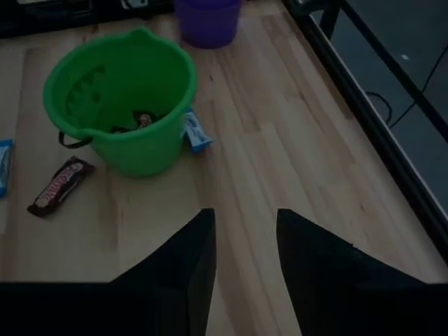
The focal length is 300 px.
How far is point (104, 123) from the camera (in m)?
0.42
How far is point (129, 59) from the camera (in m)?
0.40
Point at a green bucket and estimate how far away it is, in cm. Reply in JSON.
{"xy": [127, 74], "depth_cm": 41.0}
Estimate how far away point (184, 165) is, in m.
0.44
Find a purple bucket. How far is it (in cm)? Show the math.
Pixel: (208, 18)
Endpoints: (179, 24), (237, 24)
Size in the image = 237 − 179 = 58 px
Actual size ≈ 10.3 cm
Distance = focal length × actual size ÷ size in the image = 300 × 10.3 ÷ 58 = 53.3 cm
